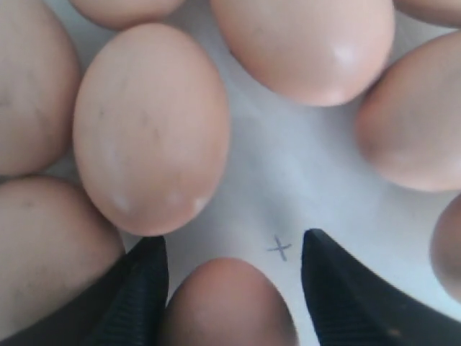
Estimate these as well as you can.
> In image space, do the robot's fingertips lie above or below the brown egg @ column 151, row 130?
below
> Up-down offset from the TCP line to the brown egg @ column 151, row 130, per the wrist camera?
up by 51 mm
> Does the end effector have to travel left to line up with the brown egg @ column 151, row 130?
yes
